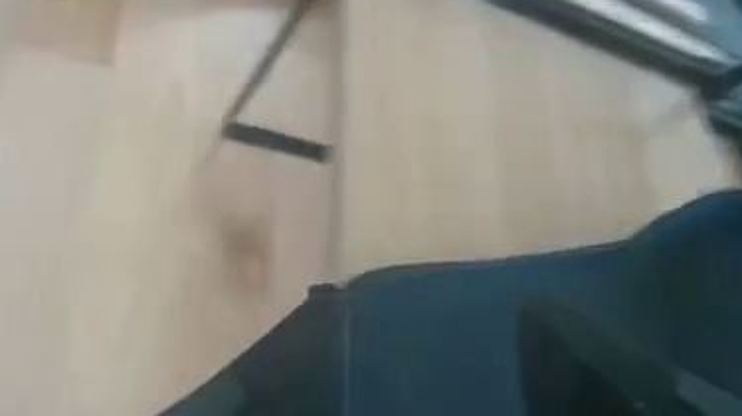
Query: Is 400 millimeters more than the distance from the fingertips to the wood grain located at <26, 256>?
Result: Yes.
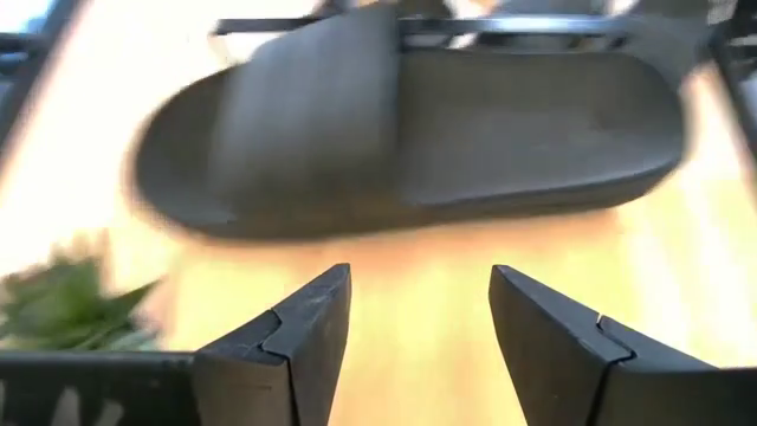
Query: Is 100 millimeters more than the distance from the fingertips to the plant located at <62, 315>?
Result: No.
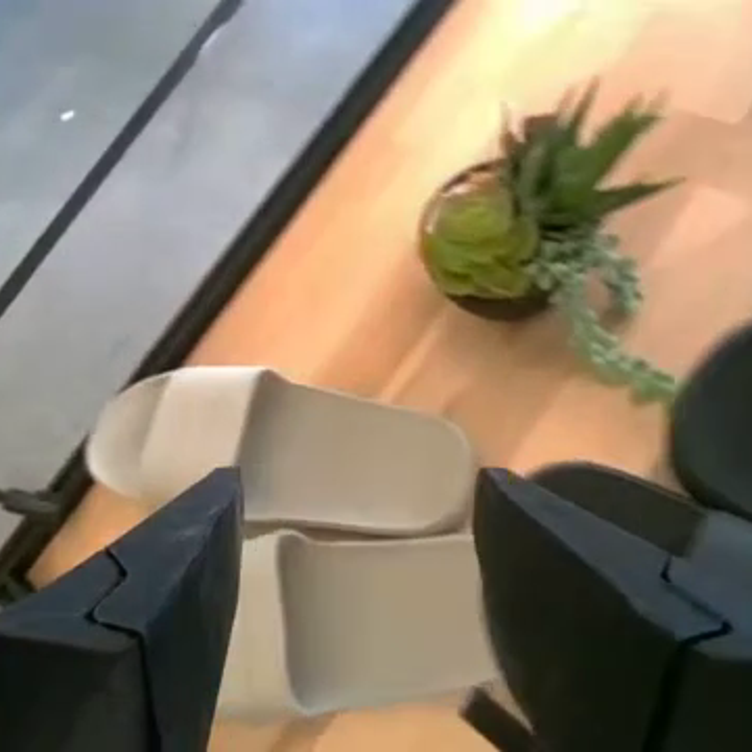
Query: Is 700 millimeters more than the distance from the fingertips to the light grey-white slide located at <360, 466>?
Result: Yes.
